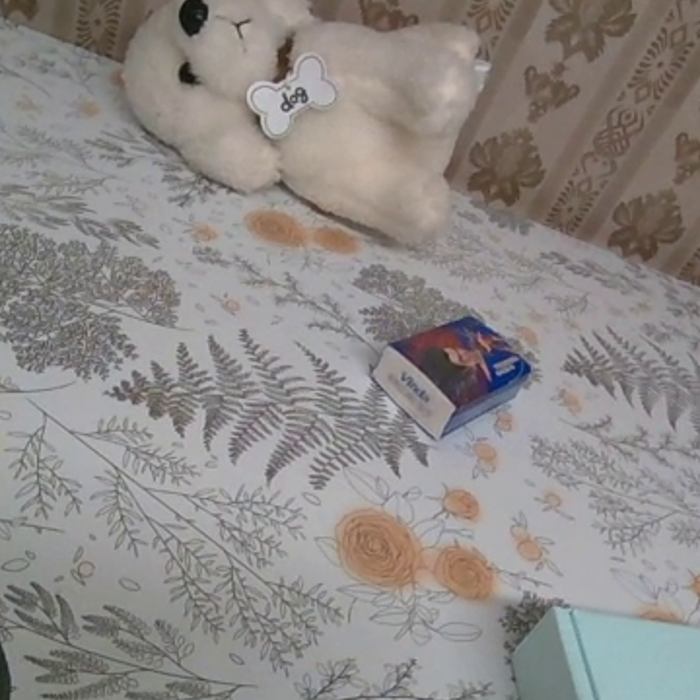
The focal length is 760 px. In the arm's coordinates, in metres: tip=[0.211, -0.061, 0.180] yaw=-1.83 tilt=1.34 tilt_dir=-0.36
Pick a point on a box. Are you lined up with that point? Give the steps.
Box: pixel (454, 372)
Going straight down, the gripper lands: below the picture
Gap right in the picture ≈ 0.107 m
Gap up in the picture ≈ 0.251 m
Picture right, in the arm's axes = (cos(yaw), sin(yaw)) = (cos(-1.83), sin(-1.83)) = (-0.256, -0.967)
Picture up, in the arm's axes = (-sin(yaw), cos(yaw)) = (0.967, -0.256)
Move = gap right · picture right + gap up · picture up = 0.107 · (-0.256, -0.967) + 0.251 · (0.967, -0.256) = (0.215, -0.168) m
Target = tip + move = (0.211, -0.061) + (0.215, -0.168) = (0.426, -0.229) m
Length of the move = √(0.215² + (-0.168)²) = 0.273 m
Lined up (within 0.02 m)? 0.273 ≥ 0.02, so no
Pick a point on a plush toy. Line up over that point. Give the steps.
Plush toy: pixel (341, 111)
Going straight down, the gripper lands: below the picture
Gap right in the picture ≈ 0.025 m
Gap up in the picture ≈ 0.412 m
Picture right, in the arm's axes = (cos(yaw), sin(yaw)) = (cos(-1.83), sin(-1.83)) = (-0.256, -0.967)
Picture up, in the arm's axes = (-sin(yaw), cos(yaw)) = (0.967, -0.256)
Move = gap right · picture right + gap up · picture up = 0.025 · (-0.256, -0.967) + 0.412 · (0.967, -0.256) = (0.392, -0.130) m
Target = tip + move = (0.211, -0.061) + (0.392, -0.130) = (0.603, -0.191) m
Length of the move = √(0.392² + (-0.130)²) = 0.413 m
Lined up before moving (within 0.02 m)? 0.413 ≥ 0.02, so no
